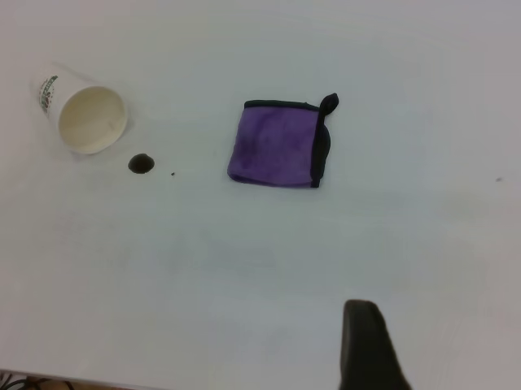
Which would be more likely to stick out past the edges of a small coaster if placed on it, the stain near (142, 162) or the purple rag near (282, 141)?
The purple rag.

Which direction, right or left, must x grow across the image so that the stain near (142, 162) gets a larger x than the purple rag near (282, 141)?
Left.

In normalised coordinates running from -1 at the left edge to +1 at the right edge, is the stain near (142, 162)'s horizontal coordinate negative or positive?
Negative.

When carrying the purple rag near (282, 141) past obstacles, does the arm need more clearance than with the stain near (142, 162)?
Yes.

